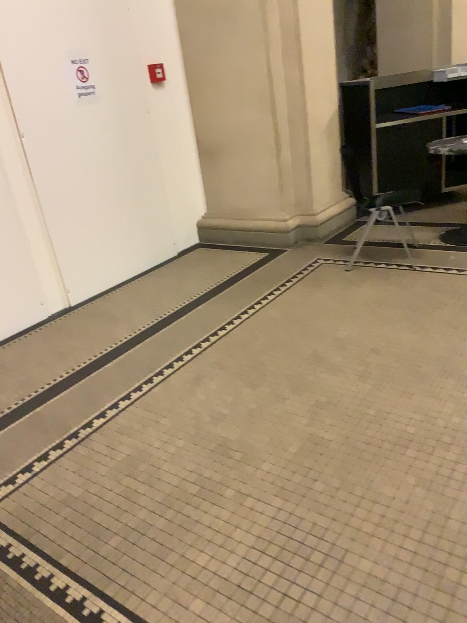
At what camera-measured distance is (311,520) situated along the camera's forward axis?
1681 millimetres

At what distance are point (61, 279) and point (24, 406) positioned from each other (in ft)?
4.44

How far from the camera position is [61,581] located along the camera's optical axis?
159cm

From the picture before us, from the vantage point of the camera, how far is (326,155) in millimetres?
4531

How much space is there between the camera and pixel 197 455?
81.4 inches

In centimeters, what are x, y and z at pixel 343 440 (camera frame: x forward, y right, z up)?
(202, 43, -53)

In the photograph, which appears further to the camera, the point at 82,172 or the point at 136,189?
the point at 136,189

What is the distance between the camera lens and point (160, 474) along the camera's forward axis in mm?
1992

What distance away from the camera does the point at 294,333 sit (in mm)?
2924

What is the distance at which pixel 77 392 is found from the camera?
267 cm

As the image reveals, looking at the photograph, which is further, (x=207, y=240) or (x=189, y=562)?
(x=207, y=240)

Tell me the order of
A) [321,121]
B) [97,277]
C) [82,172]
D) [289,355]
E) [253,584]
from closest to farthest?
1. [253,584]
2. [289,355]
3. [82,172]
4. [97,277]
5. [321,121]

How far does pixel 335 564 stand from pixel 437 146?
4.07 m

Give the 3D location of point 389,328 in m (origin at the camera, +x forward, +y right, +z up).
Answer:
(2.81, 0.85, -0.13)

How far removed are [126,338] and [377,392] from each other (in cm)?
158

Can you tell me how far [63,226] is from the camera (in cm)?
372

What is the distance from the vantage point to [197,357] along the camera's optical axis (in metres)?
2.82

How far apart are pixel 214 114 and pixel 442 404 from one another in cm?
324

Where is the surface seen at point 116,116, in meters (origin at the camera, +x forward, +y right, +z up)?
(3.98, -0.89, 1.45)

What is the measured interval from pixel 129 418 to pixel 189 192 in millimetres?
2891

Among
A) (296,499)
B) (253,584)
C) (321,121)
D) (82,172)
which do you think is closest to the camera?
(253,584)

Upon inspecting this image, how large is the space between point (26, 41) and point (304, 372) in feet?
8.98

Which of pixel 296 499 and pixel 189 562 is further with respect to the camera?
pixel 296 499
